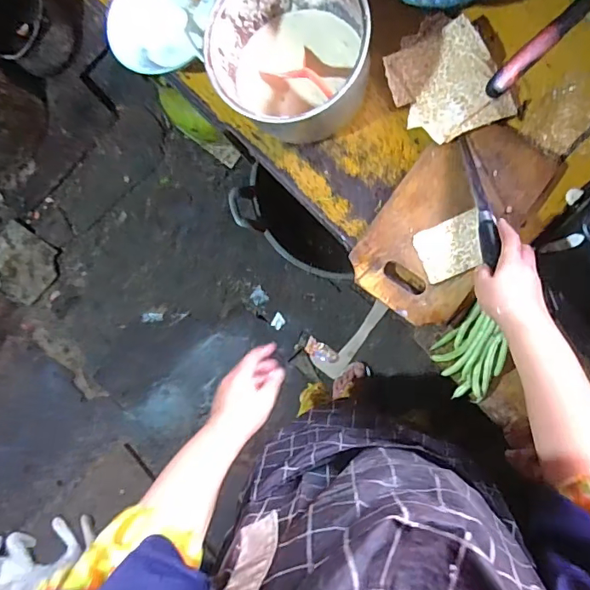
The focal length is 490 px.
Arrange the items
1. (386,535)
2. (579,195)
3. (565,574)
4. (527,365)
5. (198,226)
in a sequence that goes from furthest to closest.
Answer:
1. (198,226)
2. (579,195)
3. (527,365)
4. (565,574)
5. (386,535)

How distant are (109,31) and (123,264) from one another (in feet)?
2.839

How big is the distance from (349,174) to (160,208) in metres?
0.960

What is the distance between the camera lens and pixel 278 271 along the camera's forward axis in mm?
1345

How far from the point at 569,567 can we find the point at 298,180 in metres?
0.542

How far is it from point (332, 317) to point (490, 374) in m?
0.715

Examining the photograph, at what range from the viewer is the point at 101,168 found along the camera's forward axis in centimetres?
154.5

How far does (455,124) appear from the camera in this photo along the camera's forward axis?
23.97 inches

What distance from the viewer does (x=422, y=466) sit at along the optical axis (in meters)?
0.419

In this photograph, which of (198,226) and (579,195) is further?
(198,226)

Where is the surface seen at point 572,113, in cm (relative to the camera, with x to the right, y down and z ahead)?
(36.4, -23.6, 60.1)

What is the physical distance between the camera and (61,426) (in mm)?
1462

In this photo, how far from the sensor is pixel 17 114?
1489 millimetres

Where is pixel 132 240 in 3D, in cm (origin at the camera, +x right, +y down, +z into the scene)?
(-46.7, -16.0, 151.8)

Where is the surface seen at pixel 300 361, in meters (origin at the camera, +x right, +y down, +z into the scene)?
(0.028, 0.183, 1.331)

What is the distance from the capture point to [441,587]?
0.789 ft

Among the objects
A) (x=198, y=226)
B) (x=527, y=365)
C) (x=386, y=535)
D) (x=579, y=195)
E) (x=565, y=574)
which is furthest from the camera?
(x=198, y=226)

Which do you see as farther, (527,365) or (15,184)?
(15,184)

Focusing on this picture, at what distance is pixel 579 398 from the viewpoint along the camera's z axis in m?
0.403

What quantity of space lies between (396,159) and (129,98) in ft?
3.910

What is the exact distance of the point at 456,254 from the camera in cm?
59.1

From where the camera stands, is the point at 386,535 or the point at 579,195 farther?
the point at 579,195

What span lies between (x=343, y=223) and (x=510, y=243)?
229 millimetres
